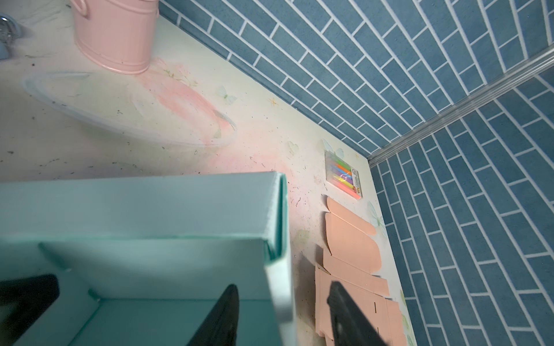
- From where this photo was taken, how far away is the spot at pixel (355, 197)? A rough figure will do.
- approx. 0.60 metres
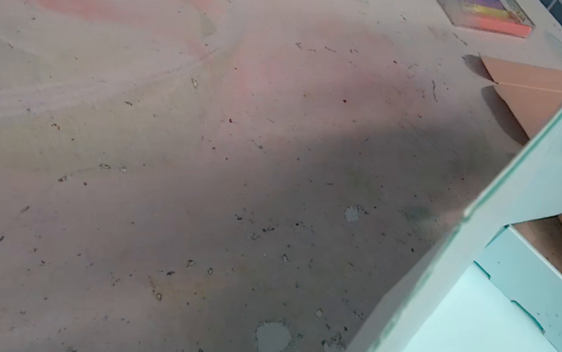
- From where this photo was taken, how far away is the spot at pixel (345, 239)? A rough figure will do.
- approx. 0.29 metres
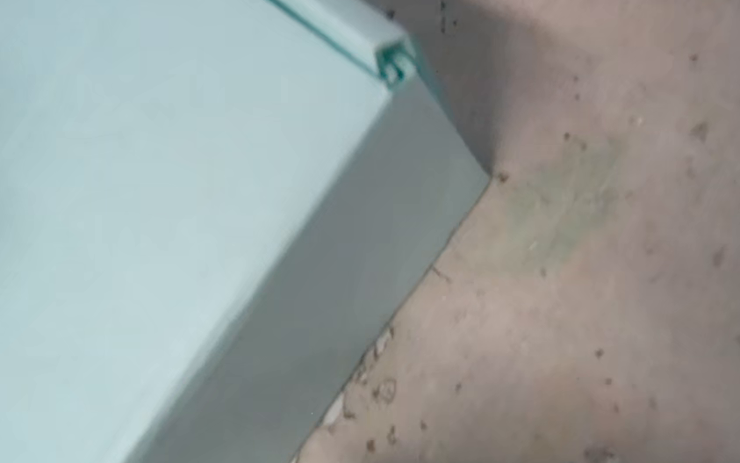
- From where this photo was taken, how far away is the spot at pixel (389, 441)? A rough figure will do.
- approx. 0.12 metres
